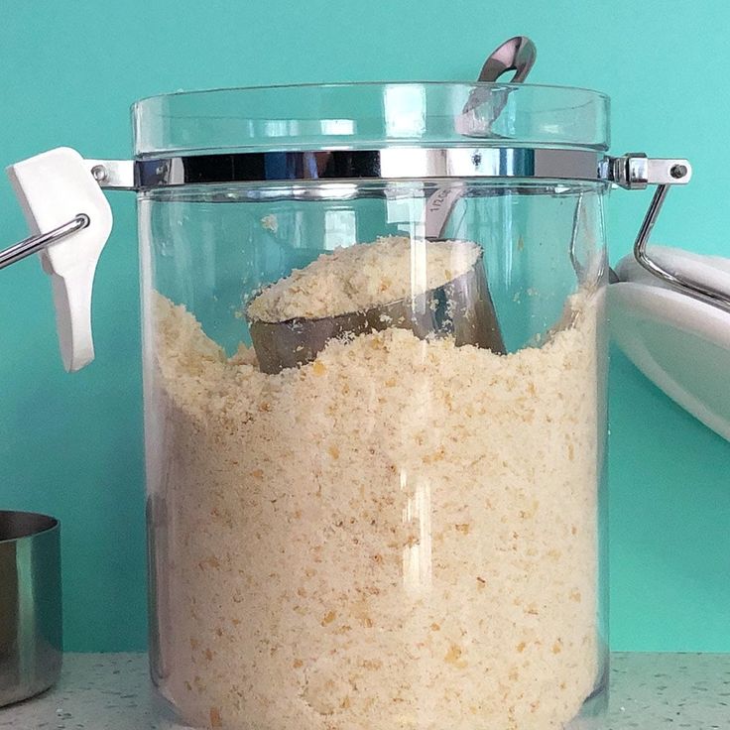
<question>How far away does the white plastic latch near <75, 252> sit from the point where this was shot?</question>
<answer>45.6 cm</answer>
<question>How far away does the rim of glass jar near <369, 117> sit from the point where this was shot?</question>
<answer>43.9 cm</answer>
<question>How far away does pixel <396, 1> sit from the point where this was shot?</question>
<answer>58.8 cm</answer>
<question>How far away does pixel <270, 479> sit from the point where this was shot?</question>
<answer>44.2 cm</answer>
<question>How far away does pixel <231, 193> sit from the point where this was shot?</question>
<answer>46.1 cm</answer>
<question>How far away does pixel <17, 546> sit from the point where this was shot?</question>
<answer>52.3 cm</answer>
